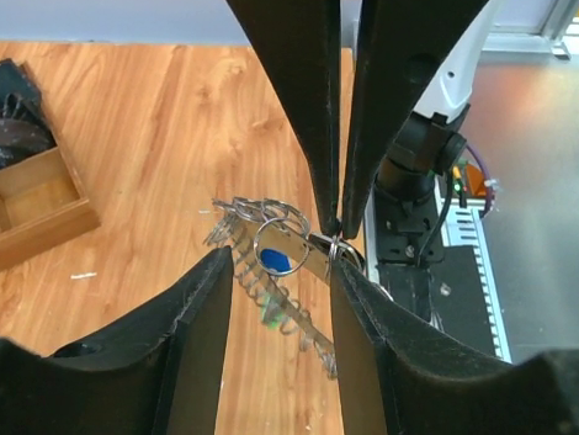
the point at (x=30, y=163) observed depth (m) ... 0.52
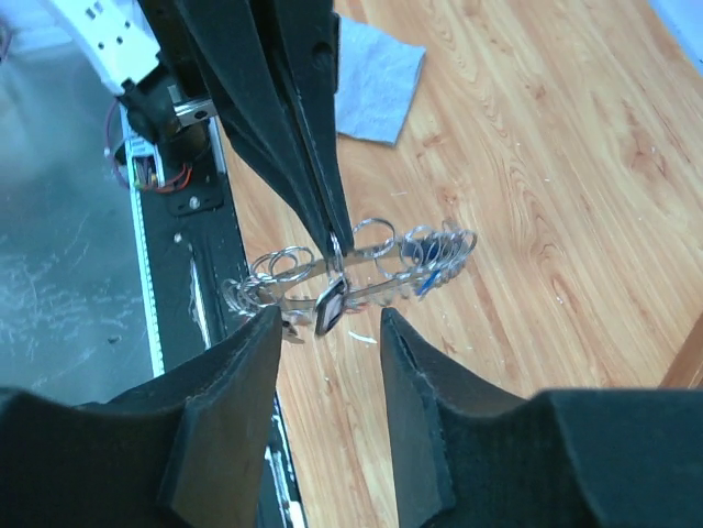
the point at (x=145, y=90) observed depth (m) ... 0.44
